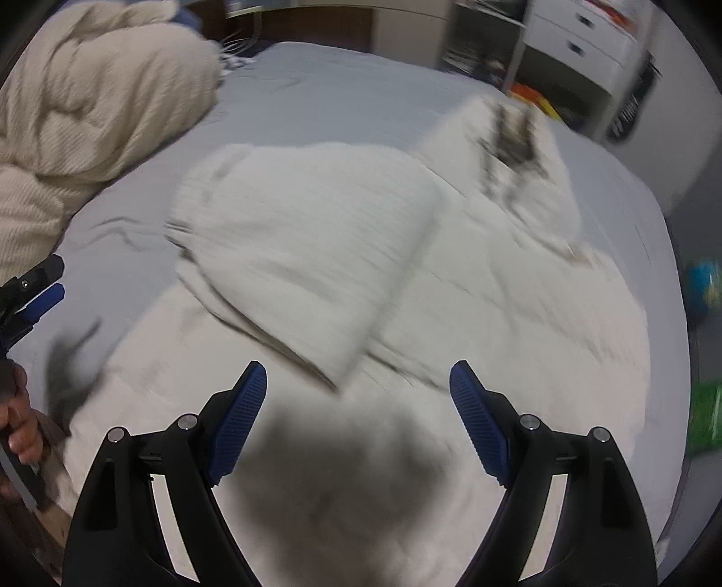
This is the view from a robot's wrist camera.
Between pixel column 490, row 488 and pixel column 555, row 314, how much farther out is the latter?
about 3.2 inches
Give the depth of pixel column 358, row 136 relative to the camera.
about 17.1 inches
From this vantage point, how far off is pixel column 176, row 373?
about 7.3 inches
